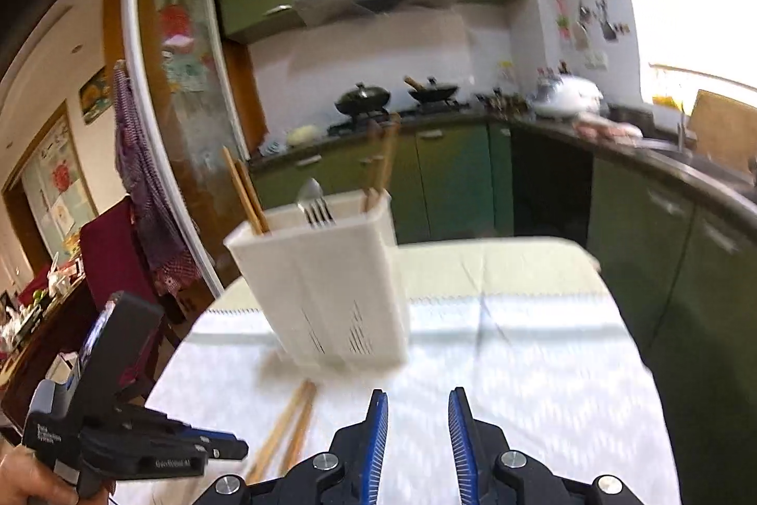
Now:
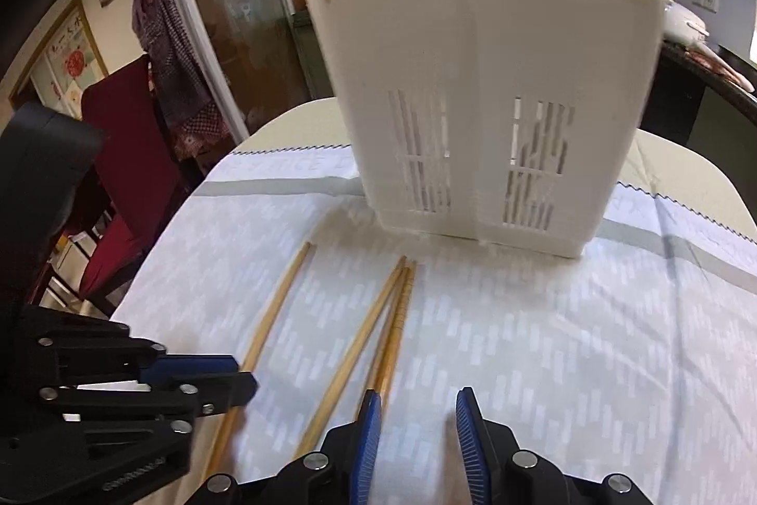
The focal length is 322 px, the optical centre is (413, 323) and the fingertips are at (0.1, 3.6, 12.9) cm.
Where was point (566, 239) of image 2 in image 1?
[390, 355]
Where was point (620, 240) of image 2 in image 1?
[438, 343]
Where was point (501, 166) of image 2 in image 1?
[344, 327]
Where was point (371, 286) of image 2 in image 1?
[289, 397]
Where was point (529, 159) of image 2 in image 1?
[358, 322]
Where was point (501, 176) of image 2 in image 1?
[346, 331]
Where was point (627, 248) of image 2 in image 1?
[442, 347]
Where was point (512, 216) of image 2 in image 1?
[357, 349]
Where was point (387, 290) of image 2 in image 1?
[297, 399]
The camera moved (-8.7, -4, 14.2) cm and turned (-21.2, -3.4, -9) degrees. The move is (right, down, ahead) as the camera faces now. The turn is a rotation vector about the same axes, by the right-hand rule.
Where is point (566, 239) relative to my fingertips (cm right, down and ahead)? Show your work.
Same point in image 1: (390, 355)
Lens distortion: too large to triangulate
Estimated depth ≈ 16.1 cm
Right of the camera ≈ 8.5 cm
Down from the camera ≈ -4.7 cm
Offset = (right, down, depth) - fingertips = (8.5, -4.7, 16.1) - (0.1, 3.6, 12.9) = (8.4, -8.3, 3.2) cm
Between the fingers? no
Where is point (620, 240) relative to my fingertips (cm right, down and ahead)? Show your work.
Same point in image 1: (438, 343)
Lens distortion: too large to triangulate
Estimated depth ≈ 17.8 cm
Right of the camera ≈ 13.8 cm
Down from the camera ≈ -5.5 cm
Offset = (right, down, depth) - fingertips = (13.8, -5.5, 17.8) - (0.1, 3.6, 12.9) = (13.7, -9.1, 4.9) cm
Between the fingers? no
